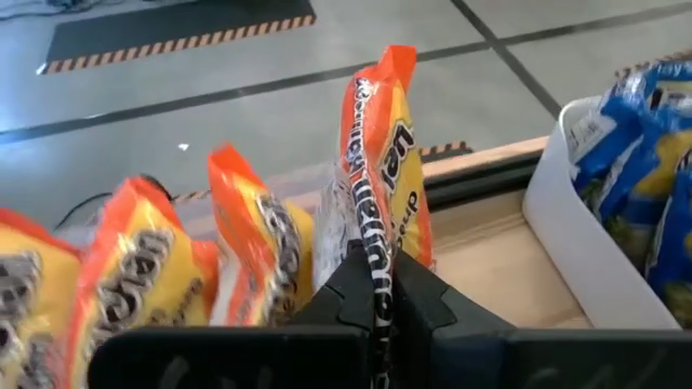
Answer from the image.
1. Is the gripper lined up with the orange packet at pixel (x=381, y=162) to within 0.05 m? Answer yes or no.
Yes
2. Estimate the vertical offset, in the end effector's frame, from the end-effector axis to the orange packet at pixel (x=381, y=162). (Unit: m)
The up/down offset of the orange packet at pixel (x=381, y=162) from the tool axis, in the end effector's frame, is 0.028 m up.
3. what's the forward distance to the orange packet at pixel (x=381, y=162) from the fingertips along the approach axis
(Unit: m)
The forward offset of the orange packet at pixel (x=381, y=162) from the gripper's fingertips along the approach axis is 0.013 m.
